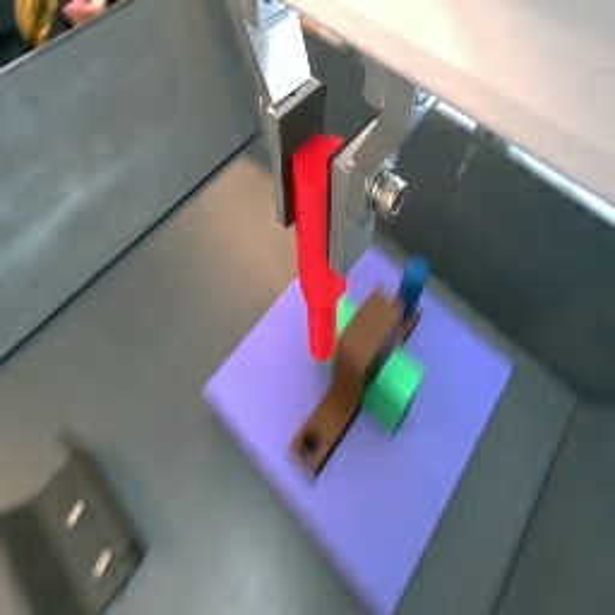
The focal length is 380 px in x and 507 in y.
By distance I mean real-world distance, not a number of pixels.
Distance between the point at column 227, row 46 and the point at column 54, row 111 please
My estimate is 26.0 cm.

Distance between the point at column 260, row 404 and the point at column 548, row 327 please
My estimate is 32.9 cm.

Distance between the point at column 255, row 515 and the point at column 236, row 284 please
My estimate is 22.0 cm.

Could you figure out which of the point at column 227, row 46 and the point at column 255, row 515 is farther away?
The point at column 227, row 46.

